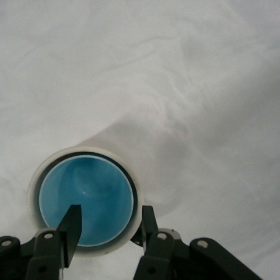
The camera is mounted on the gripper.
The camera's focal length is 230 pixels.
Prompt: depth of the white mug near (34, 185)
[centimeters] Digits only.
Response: 17.4

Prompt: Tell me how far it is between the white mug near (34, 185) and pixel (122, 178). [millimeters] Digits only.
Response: 71

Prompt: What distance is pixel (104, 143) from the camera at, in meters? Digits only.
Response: 0.254

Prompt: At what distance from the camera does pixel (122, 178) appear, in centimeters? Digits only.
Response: 19.1

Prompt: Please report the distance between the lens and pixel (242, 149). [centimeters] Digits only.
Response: 26.3

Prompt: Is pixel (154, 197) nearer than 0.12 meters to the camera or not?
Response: No.

